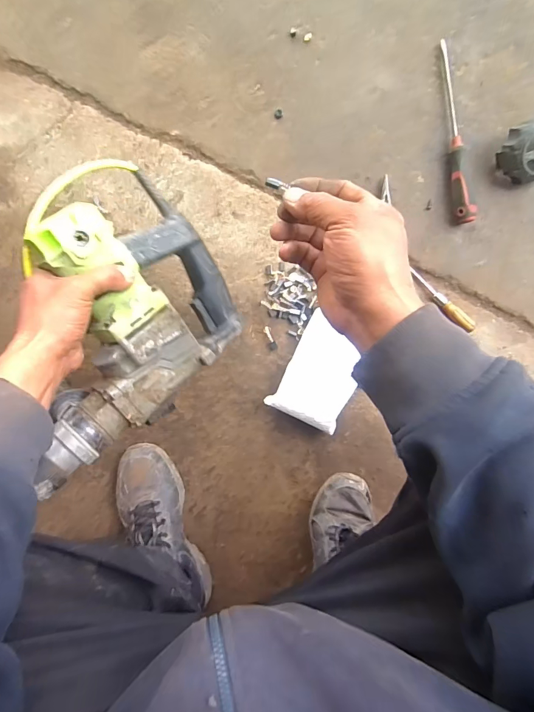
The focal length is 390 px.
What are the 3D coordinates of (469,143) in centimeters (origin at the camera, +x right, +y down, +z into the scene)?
(31.5, -33.0, 60.2)

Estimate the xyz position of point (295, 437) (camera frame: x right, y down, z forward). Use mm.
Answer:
(49, 142, 674)

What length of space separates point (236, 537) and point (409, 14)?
35.06 inches

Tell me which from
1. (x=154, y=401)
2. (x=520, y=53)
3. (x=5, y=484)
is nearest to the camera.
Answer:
(x=5, y=484)

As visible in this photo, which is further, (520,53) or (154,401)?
(520,53)

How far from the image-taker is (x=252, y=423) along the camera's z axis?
26.08 inches

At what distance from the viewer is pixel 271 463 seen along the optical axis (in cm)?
67.2

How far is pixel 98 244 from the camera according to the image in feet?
1.33

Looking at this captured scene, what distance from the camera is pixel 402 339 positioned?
0.27m

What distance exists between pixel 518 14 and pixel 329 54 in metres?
0.29

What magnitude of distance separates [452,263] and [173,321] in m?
0.46

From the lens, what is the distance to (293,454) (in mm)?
677

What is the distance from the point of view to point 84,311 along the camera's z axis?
0.38 metres

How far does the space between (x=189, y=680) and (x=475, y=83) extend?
0.81 m

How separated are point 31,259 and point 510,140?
0.66m

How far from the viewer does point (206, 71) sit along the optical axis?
1.970 feet

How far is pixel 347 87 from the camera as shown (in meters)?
0.60

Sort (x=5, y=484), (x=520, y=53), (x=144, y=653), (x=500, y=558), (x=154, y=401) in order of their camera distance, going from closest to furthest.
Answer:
(x=500, y=558), (x=5, y=484), (x=144, y=653), (x=154, y=401), (x=520, y=53)

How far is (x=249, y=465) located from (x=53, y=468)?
0.33m

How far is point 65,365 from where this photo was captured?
0.39 metres

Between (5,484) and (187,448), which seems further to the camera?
(187,448)

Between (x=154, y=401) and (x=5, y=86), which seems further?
(x=5, y=86)

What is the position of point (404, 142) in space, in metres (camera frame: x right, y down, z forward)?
(0.216, -0.334, 0.608)
